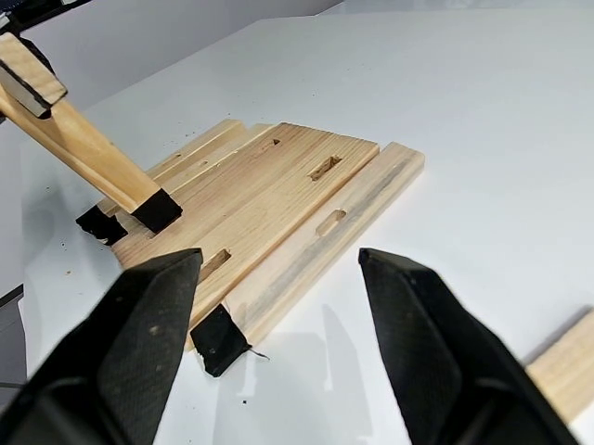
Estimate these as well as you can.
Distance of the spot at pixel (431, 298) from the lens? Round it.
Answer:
~0.07 m
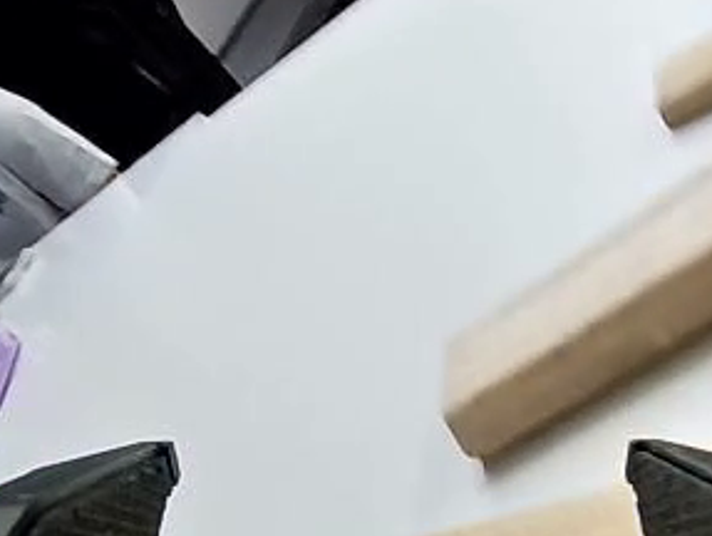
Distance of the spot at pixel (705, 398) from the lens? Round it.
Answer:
~0.16 m
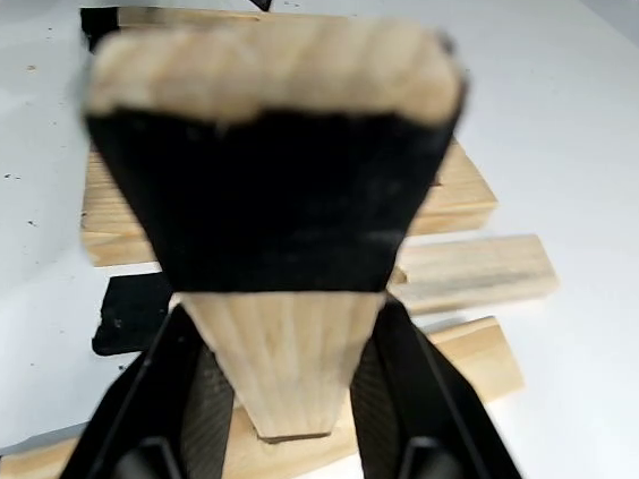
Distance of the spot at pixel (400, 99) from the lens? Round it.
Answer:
~0.03 m
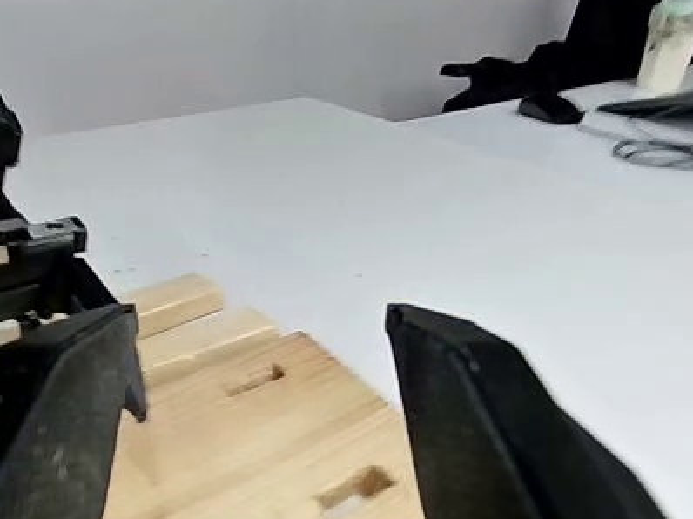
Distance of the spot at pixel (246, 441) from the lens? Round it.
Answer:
~0.25 m
